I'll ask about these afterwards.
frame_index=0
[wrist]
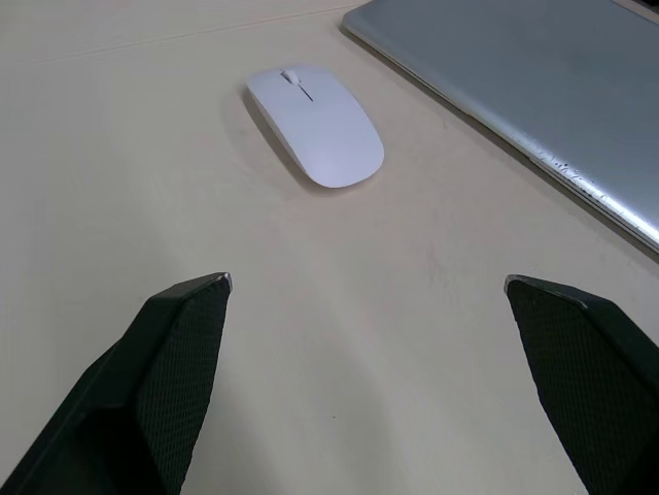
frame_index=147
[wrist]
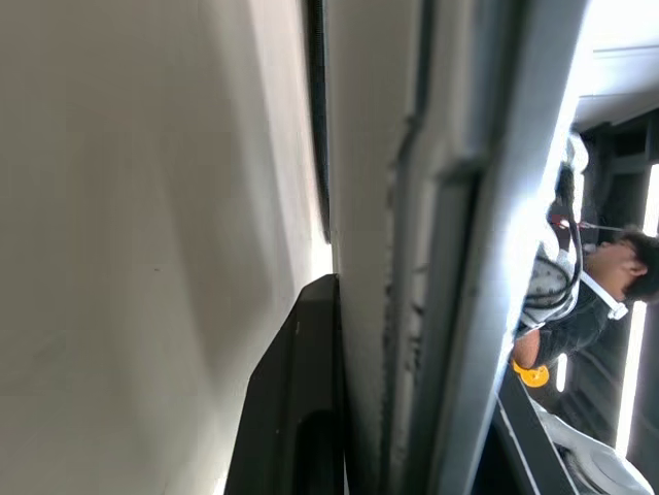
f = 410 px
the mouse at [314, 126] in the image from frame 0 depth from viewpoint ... 242 millimetres
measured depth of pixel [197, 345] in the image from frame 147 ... 94 millimetres
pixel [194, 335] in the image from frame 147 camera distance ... 93 millimetres
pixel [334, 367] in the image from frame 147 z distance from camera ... 62 millimetres
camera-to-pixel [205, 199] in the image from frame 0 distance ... 231 millimetres
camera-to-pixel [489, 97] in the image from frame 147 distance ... 40 millimetres
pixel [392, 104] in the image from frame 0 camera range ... 289 millimetres
